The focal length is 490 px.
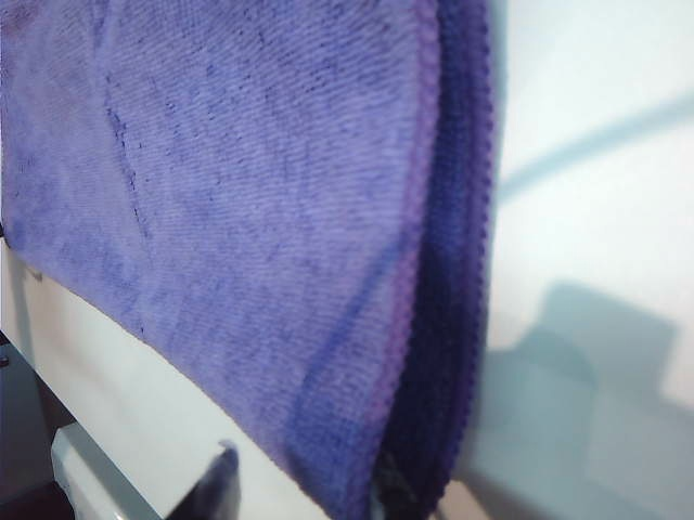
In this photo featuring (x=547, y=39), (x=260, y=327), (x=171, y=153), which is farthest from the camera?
(x=171, y=153)

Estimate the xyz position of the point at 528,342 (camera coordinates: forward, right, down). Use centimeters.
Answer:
(9.8, 3.5, 1.7)

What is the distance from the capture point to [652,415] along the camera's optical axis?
8.5 cm

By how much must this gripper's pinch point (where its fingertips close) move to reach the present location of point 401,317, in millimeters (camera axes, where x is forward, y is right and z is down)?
(11, 19, -24)

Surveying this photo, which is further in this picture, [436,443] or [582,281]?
[436,443]

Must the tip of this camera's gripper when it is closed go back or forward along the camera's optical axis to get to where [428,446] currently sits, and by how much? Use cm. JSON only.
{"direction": "forward", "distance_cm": 2.0}

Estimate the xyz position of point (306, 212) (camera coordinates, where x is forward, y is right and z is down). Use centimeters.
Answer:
(12.7, -1.2, -1.2)

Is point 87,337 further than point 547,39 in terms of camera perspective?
Yes

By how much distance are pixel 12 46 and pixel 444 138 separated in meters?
0.27

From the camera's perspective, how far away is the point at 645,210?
0.08 metres

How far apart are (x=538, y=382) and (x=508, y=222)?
0.107 feet

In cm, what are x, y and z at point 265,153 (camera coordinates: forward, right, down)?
(13.4, -2.4, -2.9)

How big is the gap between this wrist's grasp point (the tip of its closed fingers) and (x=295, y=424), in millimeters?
35

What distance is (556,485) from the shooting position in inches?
3.97

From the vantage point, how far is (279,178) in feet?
0.43

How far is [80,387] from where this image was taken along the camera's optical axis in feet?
1.16

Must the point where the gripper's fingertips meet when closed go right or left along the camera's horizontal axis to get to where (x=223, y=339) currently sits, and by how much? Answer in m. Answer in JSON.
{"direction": "left", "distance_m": 0.034}

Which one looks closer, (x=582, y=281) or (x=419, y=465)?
(x=582, y=281)

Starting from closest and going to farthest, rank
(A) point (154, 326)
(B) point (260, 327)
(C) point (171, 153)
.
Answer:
1. (B) point (260, 327)
2. (C) point (171, 153)
3. (A) point (154, 326)

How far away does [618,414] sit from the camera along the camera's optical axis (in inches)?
3.50

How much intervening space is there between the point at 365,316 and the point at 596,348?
47 millimetres

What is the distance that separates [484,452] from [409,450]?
0.059ft

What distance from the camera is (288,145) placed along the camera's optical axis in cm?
12.6

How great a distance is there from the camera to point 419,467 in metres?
0.12

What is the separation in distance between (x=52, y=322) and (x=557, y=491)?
379 millimetres

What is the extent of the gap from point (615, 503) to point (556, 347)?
31 millimetres

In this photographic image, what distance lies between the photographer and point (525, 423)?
103 millimetres
